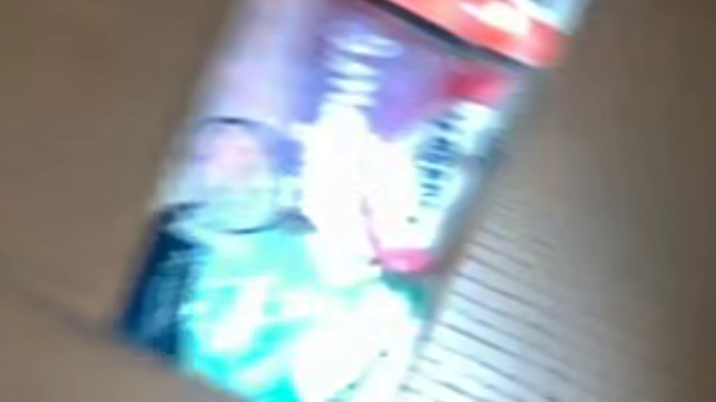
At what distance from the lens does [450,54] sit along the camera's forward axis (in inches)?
6.55

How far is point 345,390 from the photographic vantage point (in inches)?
7.69

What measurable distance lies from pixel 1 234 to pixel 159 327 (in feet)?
0.31

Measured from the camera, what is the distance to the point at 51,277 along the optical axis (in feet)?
0.85

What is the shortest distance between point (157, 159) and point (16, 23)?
5.7cm

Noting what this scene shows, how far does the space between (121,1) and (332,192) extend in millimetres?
100

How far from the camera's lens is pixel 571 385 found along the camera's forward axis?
0.25m

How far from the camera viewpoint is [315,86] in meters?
0.17

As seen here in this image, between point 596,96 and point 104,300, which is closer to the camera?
point 596,96

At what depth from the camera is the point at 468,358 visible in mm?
250

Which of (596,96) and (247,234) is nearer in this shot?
(247,234)

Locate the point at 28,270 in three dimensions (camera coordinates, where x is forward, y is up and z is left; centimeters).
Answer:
(26.1, -2.2, 10.5)

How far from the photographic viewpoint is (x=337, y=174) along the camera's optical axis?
17.4 centimetres

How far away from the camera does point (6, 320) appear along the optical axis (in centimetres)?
26.7

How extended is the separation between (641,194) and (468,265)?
0.05 m

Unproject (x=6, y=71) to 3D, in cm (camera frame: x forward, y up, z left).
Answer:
(24.2, 3.9, 10.5)

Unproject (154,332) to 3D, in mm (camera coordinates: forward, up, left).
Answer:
(194, -31, 48)

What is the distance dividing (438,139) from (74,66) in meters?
0.12

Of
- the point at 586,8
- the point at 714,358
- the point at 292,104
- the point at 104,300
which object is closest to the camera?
the point at 292,104

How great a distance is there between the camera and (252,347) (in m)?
0.19

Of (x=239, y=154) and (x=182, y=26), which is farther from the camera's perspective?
(x=182, y=26)

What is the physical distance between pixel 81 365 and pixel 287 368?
106mm

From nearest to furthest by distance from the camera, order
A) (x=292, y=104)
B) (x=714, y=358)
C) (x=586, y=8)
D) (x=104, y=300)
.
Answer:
1. (x=292, y=104)
2. (x=586, y=8)
3. (x=714, y=358)
4. (x=104, y=300)
